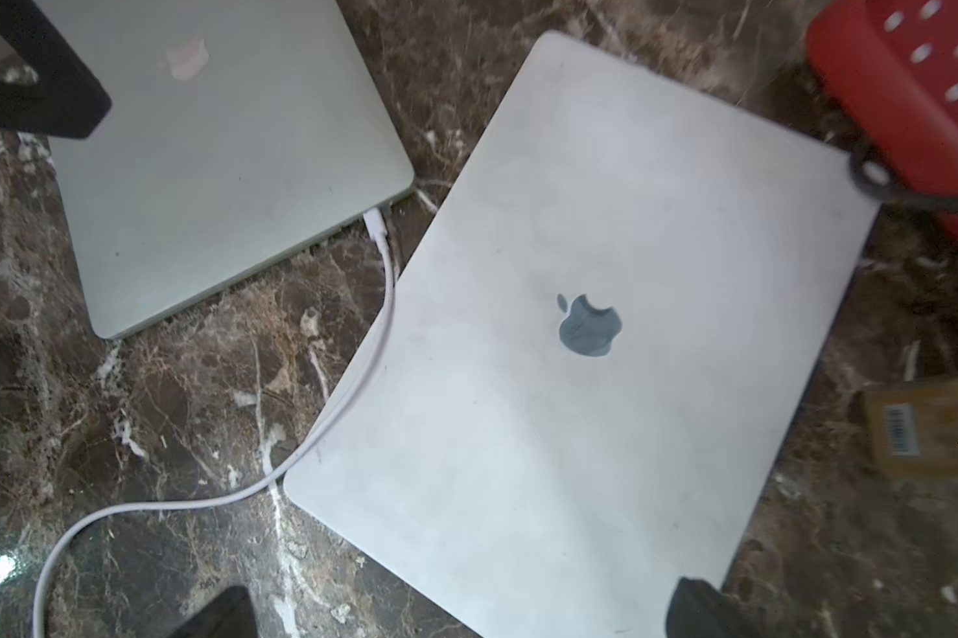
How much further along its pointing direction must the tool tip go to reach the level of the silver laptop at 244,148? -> About 237 mm.
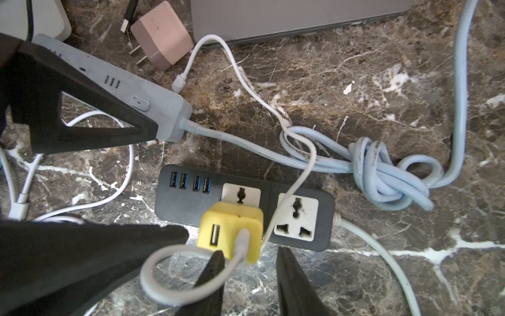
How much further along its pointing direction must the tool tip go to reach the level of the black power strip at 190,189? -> About 68 mm.
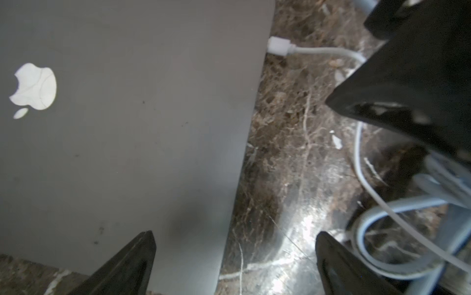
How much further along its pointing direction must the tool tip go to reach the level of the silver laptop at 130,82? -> About 62 mm.
